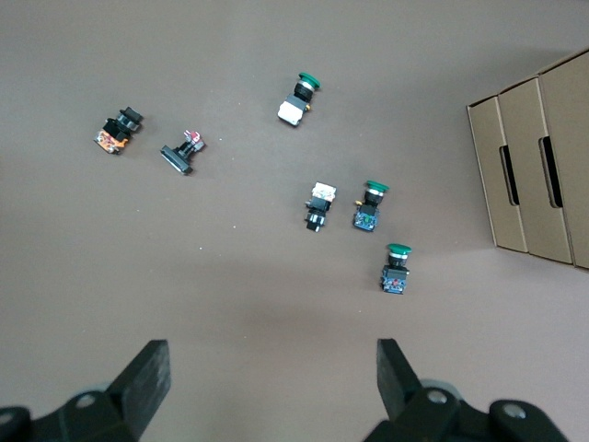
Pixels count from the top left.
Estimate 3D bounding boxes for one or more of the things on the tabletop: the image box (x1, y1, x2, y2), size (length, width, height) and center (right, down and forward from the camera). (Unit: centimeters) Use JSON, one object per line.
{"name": "brown cardboard box", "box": [499, 77, 572, 263], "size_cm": [22.7, 1.6, 16.0], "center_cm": [31.3, -6.6, 51.0]}
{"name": "brown cardboard box", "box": [468, 97, 527, 251], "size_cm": [23.0, 2.0, 7.1], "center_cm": [31.2, -7.0, 55.4]}
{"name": "green-topped electronic component", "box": [278, 72, 320, 126], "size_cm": [7.9, 3.9, 2.6], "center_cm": [0.8, -19.1, 56.8]}
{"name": "green-topped electronic component", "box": [352, 180, 389, 232], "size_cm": [7.9, 3.6, 2.6], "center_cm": [12.1, -2.5, 58.1]}
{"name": "green-topped electronic component", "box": [381, 243, 412, 294], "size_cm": [8.0, 3.8, 3.2], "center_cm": [16.5, 7.7, 58.6]}

